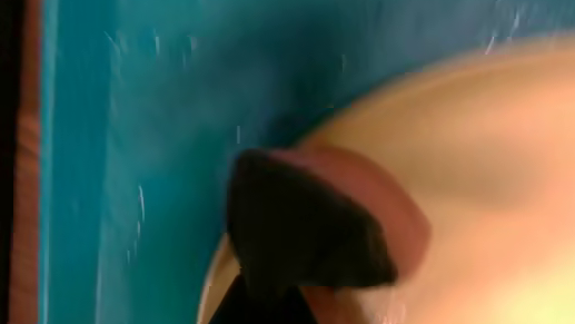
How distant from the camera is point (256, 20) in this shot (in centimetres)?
11.0

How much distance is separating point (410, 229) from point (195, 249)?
73mm

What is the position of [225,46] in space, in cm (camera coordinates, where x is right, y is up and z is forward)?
(-2.0, 3.6, 11.3)

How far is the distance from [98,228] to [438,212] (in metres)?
0.12

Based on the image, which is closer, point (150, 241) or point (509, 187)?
point (509, 187)

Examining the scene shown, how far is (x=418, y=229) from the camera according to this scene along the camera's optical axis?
10.9 centimetres

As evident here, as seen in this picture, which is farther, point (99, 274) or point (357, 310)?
point (99, 274)

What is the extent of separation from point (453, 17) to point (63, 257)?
149 mm

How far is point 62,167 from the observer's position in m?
0.12

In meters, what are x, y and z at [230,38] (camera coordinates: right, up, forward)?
(-0.018, 0.039, 0.112)

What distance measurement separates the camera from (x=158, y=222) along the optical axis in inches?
5.03

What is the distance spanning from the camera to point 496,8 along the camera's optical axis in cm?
10.0

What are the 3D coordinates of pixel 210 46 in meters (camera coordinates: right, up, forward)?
(-0.024, 0.037, 0.114)

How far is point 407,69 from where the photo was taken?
0.11 metres

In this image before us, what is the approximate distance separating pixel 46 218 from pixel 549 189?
156 mm

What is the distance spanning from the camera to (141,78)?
0.12m

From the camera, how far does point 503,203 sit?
105mm

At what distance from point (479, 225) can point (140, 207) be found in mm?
111

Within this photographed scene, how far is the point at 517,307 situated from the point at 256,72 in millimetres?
105

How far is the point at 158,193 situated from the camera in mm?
126

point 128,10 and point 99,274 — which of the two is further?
point 99,274
